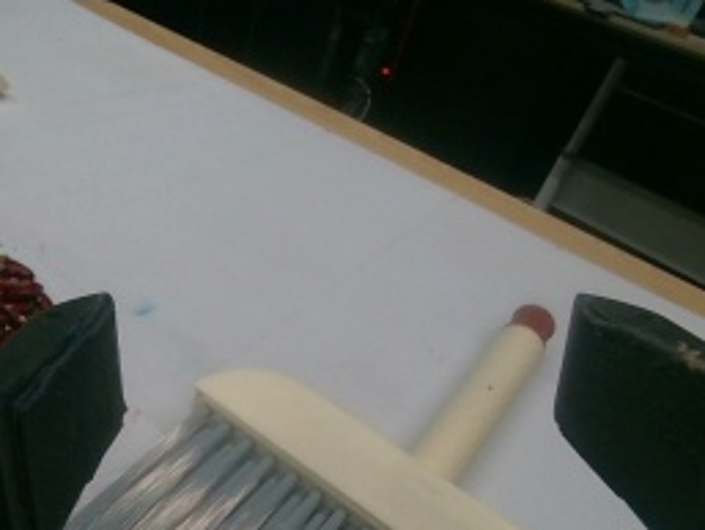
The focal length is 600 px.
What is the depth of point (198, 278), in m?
0.292
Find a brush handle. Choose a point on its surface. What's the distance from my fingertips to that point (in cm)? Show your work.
Where the fingertips would meet: at (339, 344), depth: about 11.2 cm
Brush handle: at (456, 435), depth: about 24.2 cm
Forward = object depth - fingertip depth = 24.2 - 11.2 = 13.0 cm
Right of the fingertips: about 5.8 cm
Down from the fingertips: about 4.4 cm
Straight-line distance = sqrt(forward^2 + right^2 + down^2) = sqrt(13.0^2 + 5.8^2 + 4.4^2) = 14.9 cm
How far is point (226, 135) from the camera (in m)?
0.432
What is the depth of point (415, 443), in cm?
23.9
